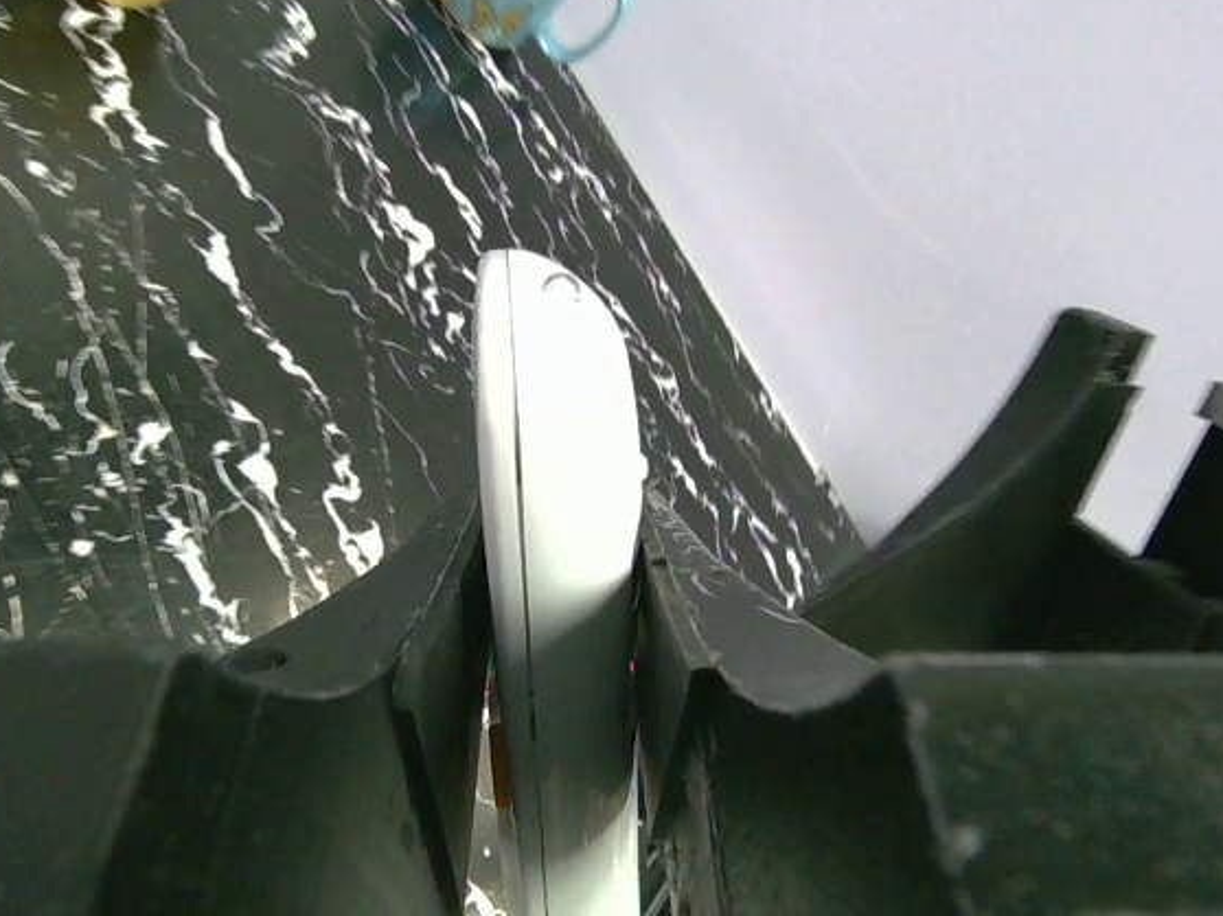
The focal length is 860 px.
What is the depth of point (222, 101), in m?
0.460
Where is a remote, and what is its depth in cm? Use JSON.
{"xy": [557, 434], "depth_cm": 9.5}
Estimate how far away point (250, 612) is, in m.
0.360
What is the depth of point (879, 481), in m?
0.740
